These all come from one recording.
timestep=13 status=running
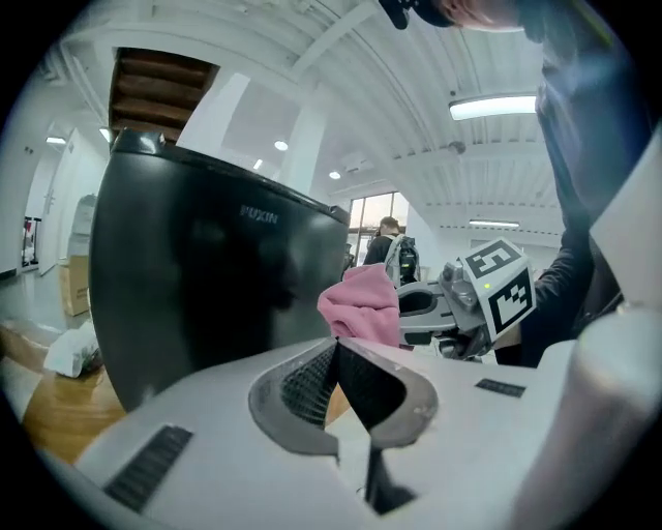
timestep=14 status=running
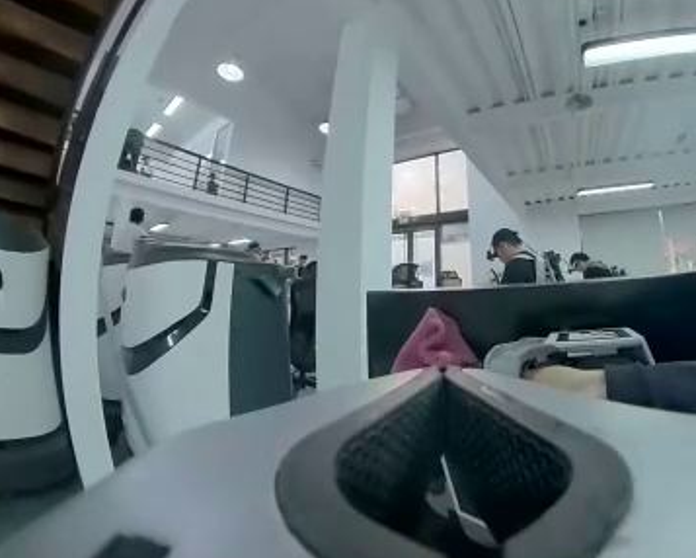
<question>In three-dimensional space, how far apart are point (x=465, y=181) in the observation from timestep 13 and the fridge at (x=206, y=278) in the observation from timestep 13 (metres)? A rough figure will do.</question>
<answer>about 3.6 m</answer>
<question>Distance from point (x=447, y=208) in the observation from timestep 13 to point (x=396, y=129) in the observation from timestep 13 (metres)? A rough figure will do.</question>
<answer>about 2.6 m</answer>
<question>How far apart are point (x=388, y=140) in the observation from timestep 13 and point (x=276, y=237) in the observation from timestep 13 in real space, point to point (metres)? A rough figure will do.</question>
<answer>about 2.5 m</answer>
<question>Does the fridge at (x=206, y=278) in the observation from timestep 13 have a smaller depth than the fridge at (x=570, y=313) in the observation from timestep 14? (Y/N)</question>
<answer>Y</answer>
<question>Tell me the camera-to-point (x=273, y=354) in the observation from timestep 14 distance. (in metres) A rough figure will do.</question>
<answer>about 1.4 m</answer>
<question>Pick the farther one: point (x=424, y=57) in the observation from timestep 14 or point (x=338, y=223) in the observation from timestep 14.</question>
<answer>point (x=424, y=57) in the observation from timestep 14</answer>
